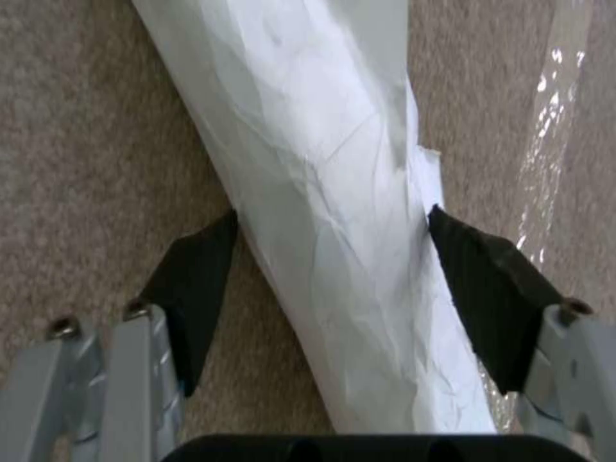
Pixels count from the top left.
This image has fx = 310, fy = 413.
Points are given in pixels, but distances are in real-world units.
Can you estimate how far the point at 521,148 is from the point at 249,169?
Answer: 8.1 inches
Can you estimate how far the point at 566,67 is from the point at 143,72?
Answer: 11.7 inches
Can you estimate how far the point at 550,260 is from the point at 285,349?
Answer: 8.4 inches
Compute the depth of the point at 550,260 in camera coordinates.
Answer: 9.2 inches
What's the camera's distance to the point at 89,185?
Answer: 4.8 inches
closest to cam between the point at 566,67 and the point at 249,169?
Answer: the point at 249,169
